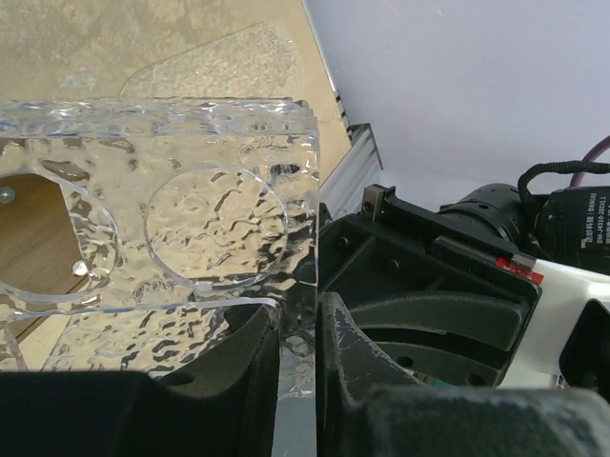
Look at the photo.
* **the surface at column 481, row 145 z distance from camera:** 649 millimetres.
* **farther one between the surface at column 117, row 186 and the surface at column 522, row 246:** The surface at column 522, row 246.
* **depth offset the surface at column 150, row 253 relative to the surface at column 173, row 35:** -302 millimetres.
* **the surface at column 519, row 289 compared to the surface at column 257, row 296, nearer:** The surface at column 257, row 296.
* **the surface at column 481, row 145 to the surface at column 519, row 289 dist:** 547 millimetres.
